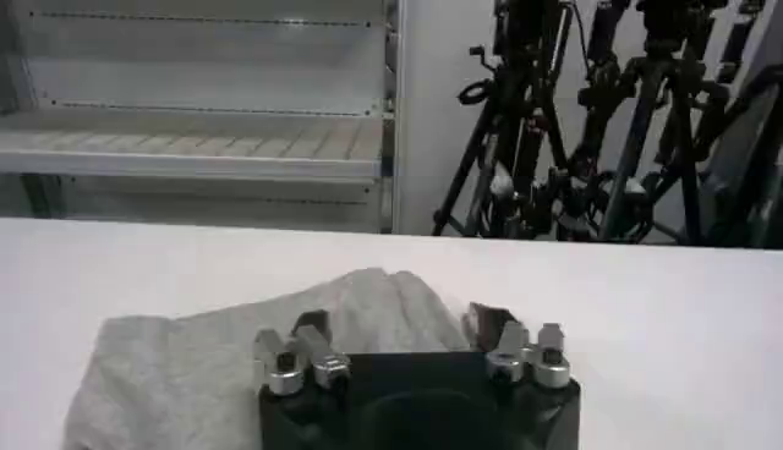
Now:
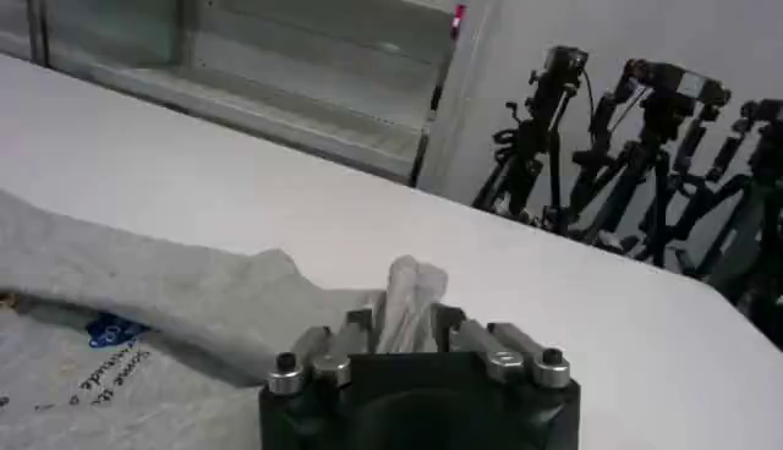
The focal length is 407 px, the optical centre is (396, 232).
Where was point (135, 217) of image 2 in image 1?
out of view
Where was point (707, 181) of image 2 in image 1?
[722, 84]
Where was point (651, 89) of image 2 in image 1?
out of view
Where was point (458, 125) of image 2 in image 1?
[405, 93]
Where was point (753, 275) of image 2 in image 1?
out of view
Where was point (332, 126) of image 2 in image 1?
[249, 141]
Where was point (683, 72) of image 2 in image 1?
out of view
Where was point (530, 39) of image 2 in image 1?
out of view
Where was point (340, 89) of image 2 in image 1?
[246, 88]
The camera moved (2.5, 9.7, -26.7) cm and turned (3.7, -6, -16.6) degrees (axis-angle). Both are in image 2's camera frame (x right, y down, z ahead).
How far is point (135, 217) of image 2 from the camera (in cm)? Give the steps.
Same point in image 1: out of view, so can't triangulate
Depth: about 33.1 cm
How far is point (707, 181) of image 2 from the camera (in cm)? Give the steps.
Same point in image 1: (722, 84)
Lens distortion: small
With the camera's turn undone = (722, 84) rotated by (-3.7, 6, 16.6) degrees = (821, 213)
Shift in x = 821 - 707 = 114 px
Pixels from centre = 821 - 396 = 425 px
Depth = (focal length * move right - pixels from centre * move ahead) / shift = (407 * 2.5 - 425 * (-26.7)) / 114 = (1017.5 - (-11347.5)) / 114 = 12365 / 114 = 108.5 cm
